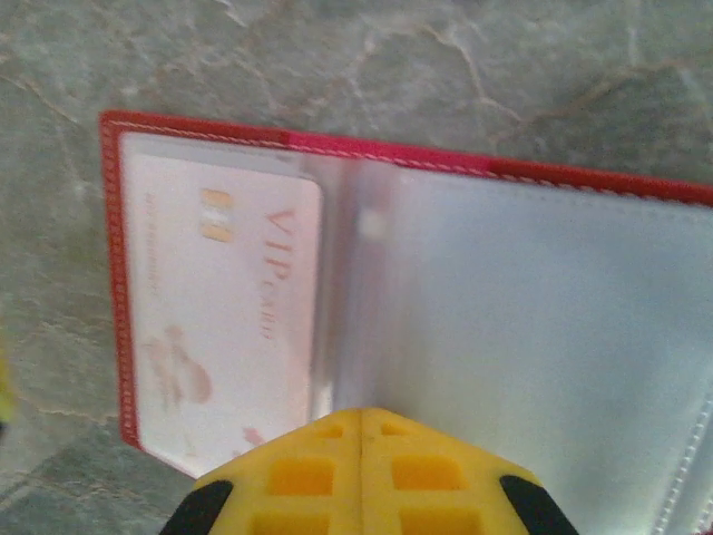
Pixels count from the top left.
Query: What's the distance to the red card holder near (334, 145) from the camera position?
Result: Roughly 90 millimetres.
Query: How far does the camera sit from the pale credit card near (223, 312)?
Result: Roughly 113 millimetres.
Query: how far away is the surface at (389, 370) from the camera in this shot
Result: Roughly 95 millimetres.
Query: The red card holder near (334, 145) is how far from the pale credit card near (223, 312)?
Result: Roughly 53 millimetres.
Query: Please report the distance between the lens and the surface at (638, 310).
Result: Roughly 71 millimetres.
